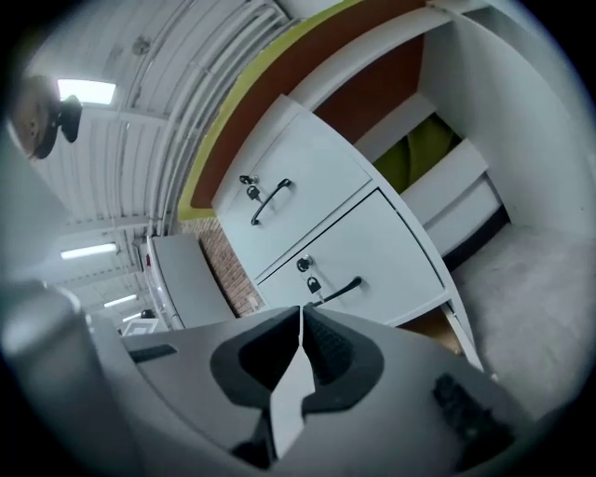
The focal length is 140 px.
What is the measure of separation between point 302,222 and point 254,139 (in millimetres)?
211

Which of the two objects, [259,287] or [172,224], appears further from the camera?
[172,224]

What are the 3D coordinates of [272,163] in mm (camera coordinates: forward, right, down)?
(238, -54, -139)

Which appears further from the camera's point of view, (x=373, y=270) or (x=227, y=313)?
(x=227, y=313)

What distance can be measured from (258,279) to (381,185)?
292 mm

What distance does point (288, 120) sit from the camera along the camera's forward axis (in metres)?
0.210

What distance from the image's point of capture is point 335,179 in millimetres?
190

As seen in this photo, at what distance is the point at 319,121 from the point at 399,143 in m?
0.542

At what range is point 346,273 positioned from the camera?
0.204 meters

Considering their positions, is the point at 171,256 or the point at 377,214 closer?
the point at 377,214

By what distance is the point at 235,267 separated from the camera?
1262mm

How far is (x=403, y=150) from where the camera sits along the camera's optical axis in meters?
0.473

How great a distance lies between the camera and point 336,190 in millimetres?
192

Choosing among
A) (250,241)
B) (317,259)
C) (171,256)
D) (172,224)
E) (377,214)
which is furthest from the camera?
(172,224)

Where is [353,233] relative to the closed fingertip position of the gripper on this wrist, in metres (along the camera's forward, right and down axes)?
(0.085, 0.080, -0.060)

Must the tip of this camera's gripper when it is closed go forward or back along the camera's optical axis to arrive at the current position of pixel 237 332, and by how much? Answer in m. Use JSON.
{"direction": "back", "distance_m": 0.045}

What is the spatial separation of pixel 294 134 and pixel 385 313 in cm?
32.5

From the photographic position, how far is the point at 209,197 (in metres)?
0.345

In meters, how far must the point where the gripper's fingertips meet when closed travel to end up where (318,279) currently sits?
0.129

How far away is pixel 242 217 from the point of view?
29.6 centimetres

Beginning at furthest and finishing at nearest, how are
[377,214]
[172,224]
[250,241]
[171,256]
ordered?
[172,224], [171,256], [250,241], [377,214]

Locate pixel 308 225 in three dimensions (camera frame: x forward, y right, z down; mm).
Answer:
(222, 12, -20)

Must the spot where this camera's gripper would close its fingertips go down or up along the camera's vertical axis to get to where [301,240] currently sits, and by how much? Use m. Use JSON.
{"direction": "up", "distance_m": 0.049}

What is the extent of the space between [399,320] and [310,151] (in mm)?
297

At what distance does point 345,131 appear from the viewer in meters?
0.434

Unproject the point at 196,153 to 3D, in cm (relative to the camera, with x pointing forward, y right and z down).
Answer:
(146.3, -142.5, -115.5)

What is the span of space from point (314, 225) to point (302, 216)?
26mm
